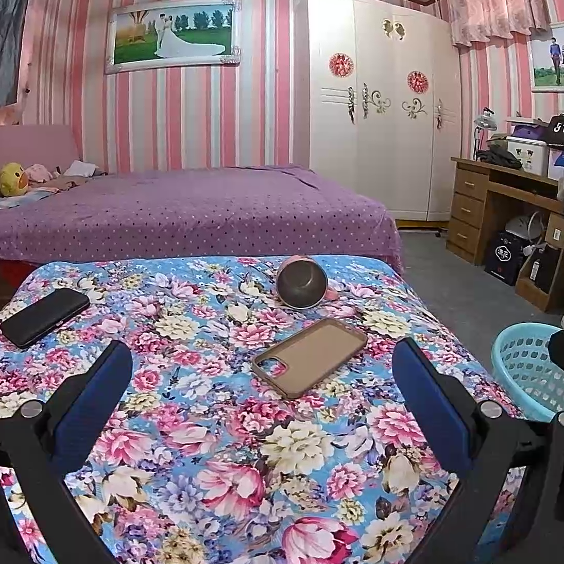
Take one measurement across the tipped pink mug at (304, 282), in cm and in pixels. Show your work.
Actual span ~ 8.0 cm
Endpoints: (275, 285), (327, 280)
Span in the image = sqrt((327 - 275)**2 + (285 - 280)**2) = 52 px
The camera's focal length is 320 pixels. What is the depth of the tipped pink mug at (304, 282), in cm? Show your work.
Depth = focal length * actual span / span in the image = 320 * 8.0 / 52 = 49.2 cm
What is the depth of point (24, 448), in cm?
4.8
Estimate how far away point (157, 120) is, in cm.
278.5
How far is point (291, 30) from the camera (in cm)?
259.4
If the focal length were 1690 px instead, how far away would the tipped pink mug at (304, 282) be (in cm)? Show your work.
Depth = focal length * actual span / span in the image = 1690 * 8.0 / 52 = 260.0 cm
